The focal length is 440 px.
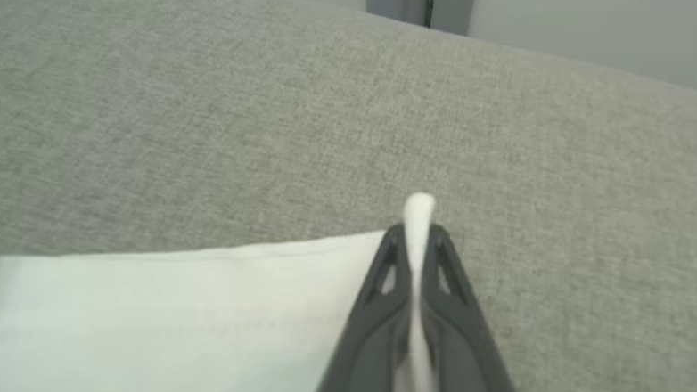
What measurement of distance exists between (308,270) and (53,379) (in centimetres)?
5.3

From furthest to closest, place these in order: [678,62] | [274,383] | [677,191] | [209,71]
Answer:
[678,62], [209,71], [677,191], [274,383]

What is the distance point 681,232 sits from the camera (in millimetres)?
104

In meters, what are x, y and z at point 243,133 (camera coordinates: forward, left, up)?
(0.127, 0.028, 0.017)

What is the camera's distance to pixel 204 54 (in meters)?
0.148

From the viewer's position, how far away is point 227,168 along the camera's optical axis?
0.119 m

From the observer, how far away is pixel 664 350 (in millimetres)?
87

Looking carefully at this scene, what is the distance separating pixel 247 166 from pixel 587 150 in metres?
0.098

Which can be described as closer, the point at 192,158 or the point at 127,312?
the point at 127,312

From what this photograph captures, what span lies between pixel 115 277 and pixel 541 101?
129mm

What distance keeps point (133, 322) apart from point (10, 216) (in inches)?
1.72

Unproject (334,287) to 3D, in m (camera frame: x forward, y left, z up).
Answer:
(0.099, 0.003, -0.021)

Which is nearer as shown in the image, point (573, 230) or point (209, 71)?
point (573, 230)

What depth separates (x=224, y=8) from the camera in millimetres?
168

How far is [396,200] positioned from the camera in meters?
0.112

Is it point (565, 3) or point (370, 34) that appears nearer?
point (370, 34)

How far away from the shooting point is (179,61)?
145mm

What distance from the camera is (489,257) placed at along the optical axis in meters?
0.101

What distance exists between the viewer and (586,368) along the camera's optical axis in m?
0.086

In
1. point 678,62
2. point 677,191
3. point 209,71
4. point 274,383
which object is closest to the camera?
point 274,383

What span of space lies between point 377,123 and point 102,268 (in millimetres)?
77

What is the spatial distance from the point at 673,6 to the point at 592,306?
0.378 metres

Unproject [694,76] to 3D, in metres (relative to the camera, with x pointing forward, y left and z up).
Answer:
(0.374, -0.335, 0.119)
